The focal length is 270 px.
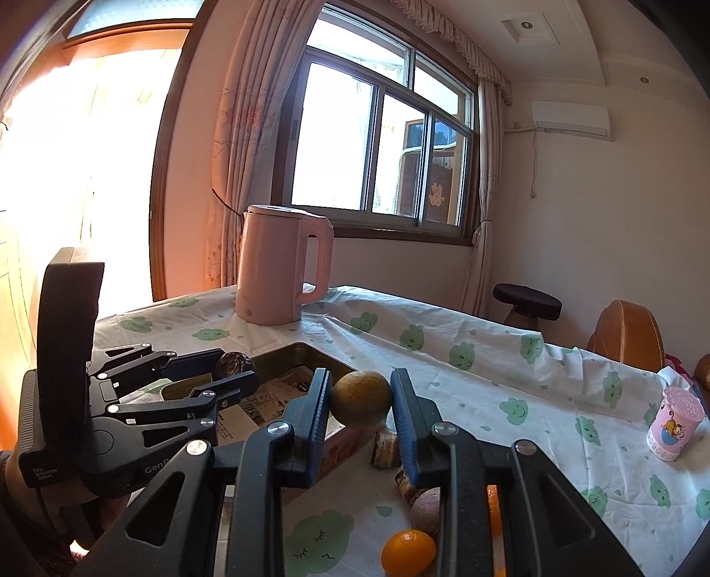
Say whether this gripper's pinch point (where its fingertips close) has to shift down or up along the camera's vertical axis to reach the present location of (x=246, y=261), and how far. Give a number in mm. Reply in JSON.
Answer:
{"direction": "up", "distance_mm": 119}

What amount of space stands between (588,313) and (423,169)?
5.951ft

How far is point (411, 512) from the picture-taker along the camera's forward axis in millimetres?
155

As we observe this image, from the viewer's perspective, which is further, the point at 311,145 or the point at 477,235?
the point at 477,235

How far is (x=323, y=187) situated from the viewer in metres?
1.353

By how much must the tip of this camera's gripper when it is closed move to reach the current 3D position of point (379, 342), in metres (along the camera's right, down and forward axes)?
(0.034, 0.025, 0.326)

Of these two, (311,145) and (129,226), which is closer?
(129,226)

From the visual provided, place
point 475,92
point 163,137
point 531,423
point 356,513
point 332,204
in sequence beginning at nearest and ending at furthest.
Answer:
point 356,513
point 531,423
point 163,137
point 332,204
point 475,92

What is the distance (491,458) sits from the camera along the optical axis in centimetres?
6.1

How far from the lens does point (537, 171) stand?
1.859 meters

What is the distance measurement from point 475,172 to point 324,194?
4.867 feet

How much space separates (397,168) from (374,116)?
16.05 inches

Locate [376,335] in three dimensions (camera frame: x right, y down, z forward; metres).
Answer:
(0.033, 0.052, 0.480)

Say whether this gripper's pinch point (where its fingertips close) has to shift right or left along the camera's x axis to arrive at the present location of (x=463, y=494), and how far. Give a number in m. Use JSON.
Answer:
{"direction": "right", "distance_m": 0.022}

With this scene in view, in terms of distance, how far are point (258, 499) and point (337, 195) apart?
1.531 metres

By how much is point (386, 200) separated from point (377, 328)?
138.8cm

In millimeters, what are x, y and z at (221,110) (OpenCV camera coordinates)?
(-530, -755, 753)

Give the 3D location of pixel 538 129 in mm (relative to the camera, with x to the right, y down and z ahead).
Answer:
(1675, -1642, 1718)

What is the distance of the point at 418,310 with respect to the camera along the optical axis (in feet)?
1.597

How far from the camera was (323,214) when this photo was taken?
1.386 meters

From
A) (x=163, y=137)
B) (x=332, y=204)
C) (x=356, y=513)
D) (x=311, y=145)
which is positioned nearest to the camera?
(x=356, y=513)

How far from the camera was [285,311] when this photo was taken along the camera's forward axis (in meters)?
0.500

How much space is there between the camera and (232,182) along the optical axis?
883mm

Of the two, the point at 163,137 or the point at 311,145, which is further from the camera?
the point at 311,145

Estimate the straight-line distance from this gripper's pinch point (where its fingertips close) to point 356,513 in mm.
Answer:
134

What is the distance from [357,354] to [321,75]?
1504 mm

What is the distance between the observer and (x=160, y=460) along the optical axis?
3.24 inches
